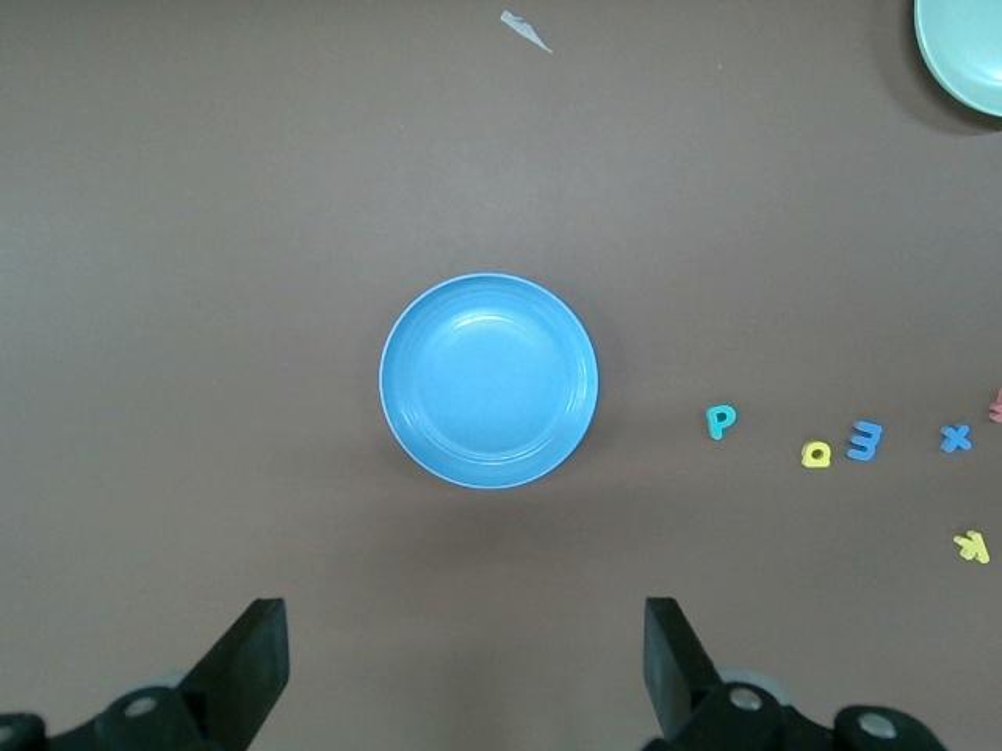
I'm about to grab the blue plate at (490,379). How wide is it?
19.9 centimeters.
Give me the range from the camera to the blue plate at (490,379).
56.6 centimeters.
